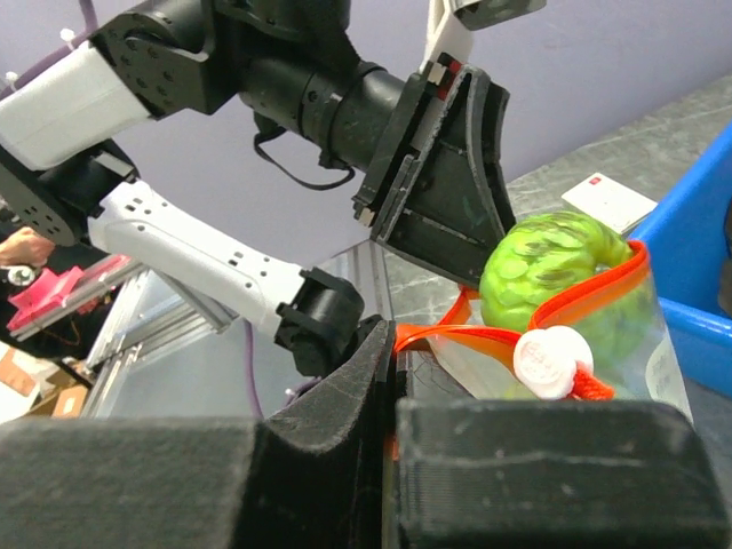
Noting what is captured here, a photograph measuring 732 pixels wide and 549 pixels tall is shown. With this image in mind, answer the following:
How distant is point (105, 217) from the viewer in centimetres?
47.5

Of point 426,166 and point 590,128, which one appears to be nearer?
point 426,166

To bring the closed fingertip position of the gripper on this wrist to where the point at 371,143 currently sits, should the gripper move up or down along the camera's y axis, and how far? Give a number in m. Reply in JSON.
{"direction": "up", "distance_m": 0.088}

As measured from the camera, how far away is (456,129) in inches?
9.53

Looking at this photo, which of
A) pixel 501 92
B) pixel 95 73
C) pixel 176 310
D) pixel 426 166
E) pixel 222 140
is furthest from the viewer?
pixel 176 310

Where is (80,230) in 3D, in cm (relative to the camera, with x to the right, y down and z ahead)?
(-25.5, -4.0, 47.4)

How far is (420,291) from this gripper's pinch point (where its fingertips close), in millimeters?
511

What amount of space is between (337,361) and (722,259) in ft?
1.199

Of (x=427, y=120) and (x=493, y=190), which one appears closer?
(x=427, y=120)

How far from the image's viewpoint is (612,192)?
1.783 feet

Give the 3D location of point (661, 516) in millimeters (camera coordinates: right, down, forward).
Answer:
(18, 15, 28)

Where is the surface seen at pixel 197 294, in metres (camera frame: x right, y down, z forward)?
(-0.263, 0.032, 0.815)

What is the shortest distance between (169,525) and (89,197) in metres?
0.504

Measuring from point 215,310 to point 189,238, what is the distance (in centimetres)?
36.4

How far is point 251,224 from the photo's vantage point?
77.9cm

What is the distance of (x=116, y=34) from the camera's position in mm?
295

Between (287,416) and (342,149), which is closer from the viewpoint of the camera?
(287,416)

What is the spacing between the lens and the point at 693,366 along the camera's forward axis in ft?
1.127

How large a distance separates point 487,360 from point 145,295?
111.3cm

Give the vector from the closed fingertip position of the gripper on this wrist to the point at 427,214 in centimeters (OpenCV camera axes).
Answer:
(2.2, -4.9, 10.8)

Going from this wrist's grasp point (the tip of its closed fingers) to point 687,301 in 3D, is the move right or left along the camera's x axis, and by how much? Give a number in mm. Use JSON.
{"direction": "right", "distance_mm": 254}

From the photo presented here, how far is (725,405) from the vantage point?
14.01 inches

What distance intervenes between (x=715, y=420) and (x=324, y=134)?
35.6 cm

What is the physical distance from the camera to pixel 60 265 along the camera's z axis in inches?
55.95

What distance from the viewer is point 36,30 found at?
632mm

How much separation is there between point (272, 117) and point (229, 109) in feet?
1.358

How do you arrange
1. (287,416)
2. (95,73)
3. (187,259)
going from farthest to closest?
(187,259) > (95,73) > (287,416)
